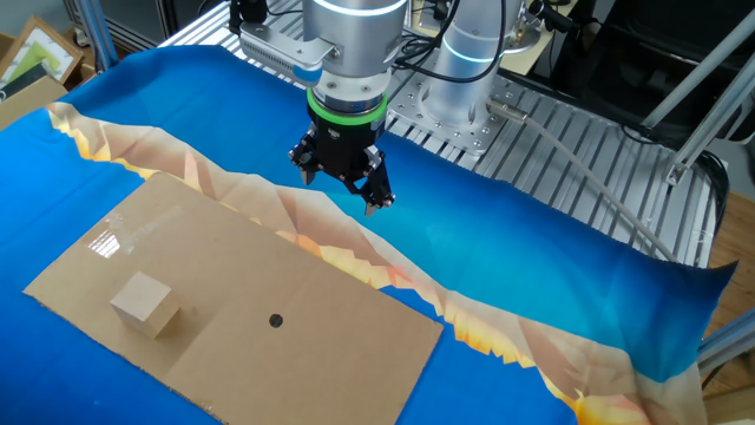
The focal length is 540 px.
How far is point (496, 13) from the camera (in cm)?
93.9
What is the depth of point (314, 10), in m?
0.488
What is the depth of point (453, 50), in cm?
102.4
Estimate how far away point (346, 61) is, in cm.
51.4
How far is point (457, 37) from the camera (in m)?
1.001
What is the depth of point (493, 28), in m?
0.963
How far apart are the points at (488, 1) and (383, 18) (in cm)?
51.4
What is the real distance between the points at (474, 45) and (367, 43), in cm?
55.0
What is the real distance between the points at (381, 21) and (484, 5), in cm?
51.6
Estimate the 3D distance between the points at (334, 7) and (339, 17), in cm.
0.9
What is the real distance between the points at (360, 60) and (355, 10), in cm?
5.2
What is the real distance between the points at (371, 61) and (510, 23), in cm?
55.0
